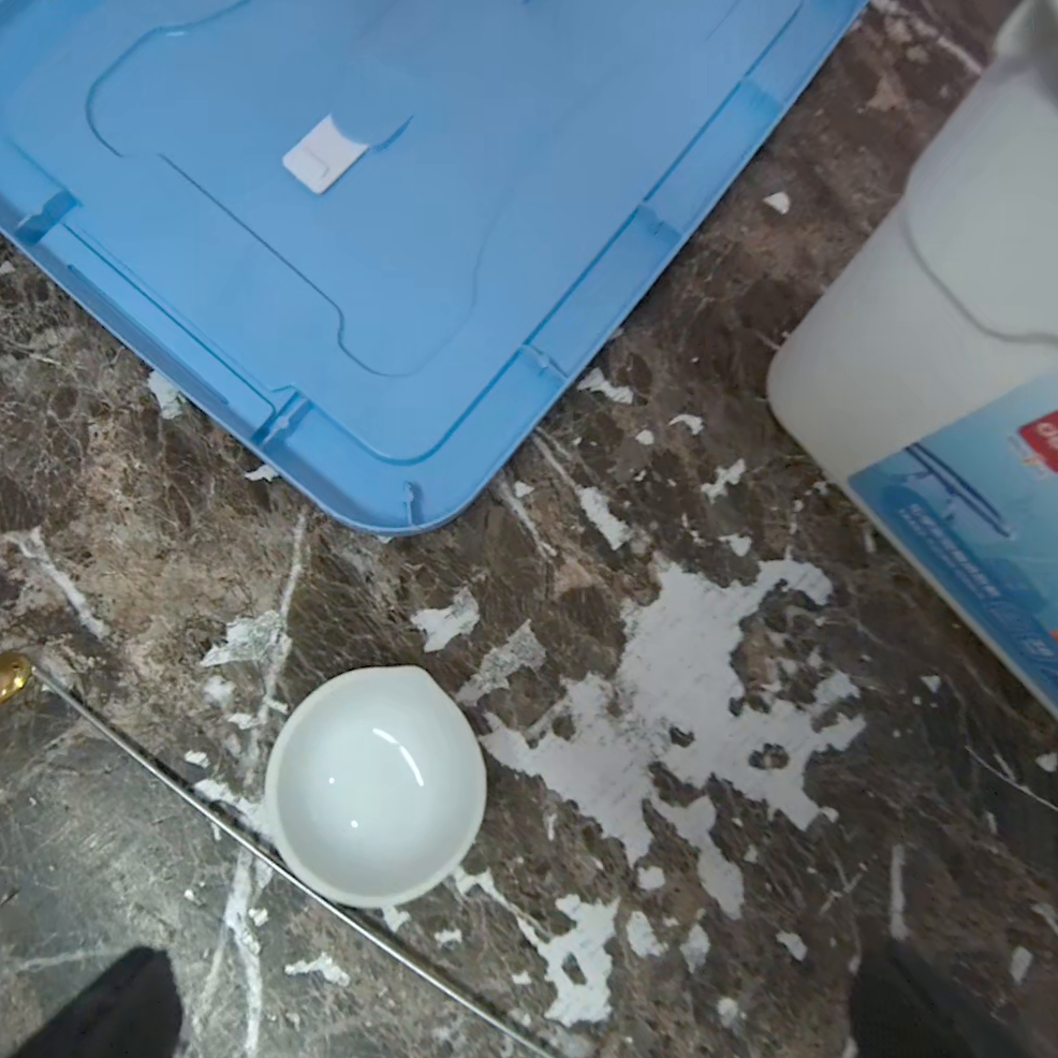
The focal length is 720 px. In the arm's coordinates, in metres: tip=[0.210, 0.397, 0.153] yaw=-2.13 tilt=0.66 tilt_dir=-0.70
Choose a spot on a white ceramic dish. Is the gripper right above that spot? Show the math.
White ceramic dish: at (371, 801)
Where the gripper would land: (456, 836)
Error right in the picture ≈ -0.026 m
Error up in the picture ≈ 0.009 m
Picture right, in the arm's axes = (cos(yaw), sin(yaw)) = (cos(-2.13), sin(-2.13)) = (-0.531, -0.848)
Picture up, in the arm's axes = (-sin(yaw), cos(yaw)) = (0.848, -0.531)
Move = error right × picture right + error up × picture up = -0.026 × (-0.531, -0.848) + 0.009 × (0.848, -0.531) = (0.021, 0.017) m
New position = tip + move = (0.210, 0.397) + (0.021, 0.017) = (0.231, 0.414) m
Length of the move = √(0.021² + 0.017²) = 0.027 m
Lined up (within 0.02 m)? 0.027 ≥ 0.02, so no
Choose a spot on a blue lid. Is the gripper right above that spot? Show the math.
Blue lid: at (357, 157)
Where the gripper would land: (456, 836)
Error right in the picture ≈ -0.039 m
Error up in the picture ≈ 0.226 m
Picture right, in the arm's axes = (cos(yaw), sin(yaw)) = (cos(-2.13), sin(-2.13)) = (-0.531, -0.848)
Picture up, in the arm's axes = (-sin(yaw), cos(yaw)) = (0.848, -0.531)
Move = error right × picture right + error up × picture up = -0.039 × (-0.531, -0.848) + 0.226 × (0.848, -0.531) = (0.212, -0.087) m
New position = tip + move = (0.210, 0.397) + (0.212, -0.087) = (0.422, 0.310) m
Length of the move = √(0.212² + (-0.087)²) = 0.229 m
Lined up (within 0.02 m)? 0.229 ≥ 0.02, so no
